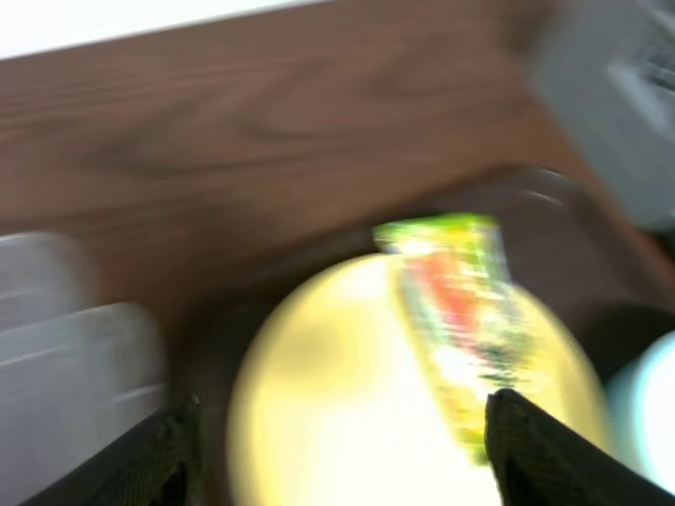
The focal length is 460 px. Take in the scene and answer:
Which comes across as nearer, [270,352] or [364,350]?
[270,352]

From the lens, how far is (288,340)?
238 mm

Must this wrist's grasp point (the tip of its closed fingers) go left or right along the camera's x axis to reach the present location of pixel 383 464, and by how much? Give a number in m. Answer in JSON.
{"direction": "right", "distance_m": 0.023}

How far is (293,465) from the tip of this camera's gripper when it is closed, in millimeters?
146

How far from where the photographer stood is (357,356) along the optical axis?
0.250 m

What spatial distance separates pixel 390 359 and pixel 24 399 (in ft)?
0.599

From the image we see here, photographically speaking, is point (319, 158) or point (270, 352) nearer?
point (270, 352)

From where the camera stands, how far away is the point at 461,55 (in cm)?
37.4

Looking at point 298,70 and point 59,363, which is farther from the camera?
point 298,70

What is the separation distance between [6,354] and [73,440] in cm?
5.7

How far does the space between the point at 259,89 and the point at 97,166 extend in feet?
0.395

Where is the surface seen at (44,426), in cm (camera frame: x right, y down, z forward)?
(-13.7, 8.1, 21.3)

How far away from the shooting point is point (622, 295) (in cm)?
29.6

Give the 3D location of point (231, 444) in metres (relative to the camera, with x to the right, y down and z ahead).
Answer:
(-0.052, 0.094, 0.224)

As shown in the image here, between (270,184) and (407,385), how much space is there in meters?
0.148

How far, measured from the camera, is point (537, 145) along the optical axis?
34.4cm

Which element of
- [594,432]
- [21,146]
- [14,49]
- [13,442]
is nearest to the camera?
[13,442]

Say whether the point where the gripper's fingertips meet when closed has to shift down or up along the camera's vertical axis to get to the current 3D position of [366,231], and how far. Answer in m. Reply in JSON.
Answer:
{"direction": "up", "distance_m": 0.047}

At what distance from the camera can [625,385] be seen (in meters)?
0.235

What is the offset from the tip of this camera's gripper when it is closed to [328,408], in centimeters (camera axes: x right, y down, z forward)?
(-0.5, 4.7, 14.2)

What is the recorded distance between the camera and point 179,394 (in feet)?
0.754

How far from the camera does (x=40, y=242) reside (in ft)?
0.837

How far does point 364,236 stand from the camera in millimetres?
282

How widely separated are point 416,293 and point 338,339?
0.050m

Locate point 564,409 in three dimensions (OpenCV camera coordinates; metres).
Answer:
(0.122, 0.084, 0.242)

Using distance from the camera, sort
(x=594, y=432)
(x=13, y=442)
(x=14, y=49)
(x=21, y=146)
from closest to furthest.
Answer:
(x=13, y=442), (x=594, y=432), (x=21, y=146), (x=14, y=49)

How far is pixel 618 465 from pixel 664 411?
25.4 centimetres
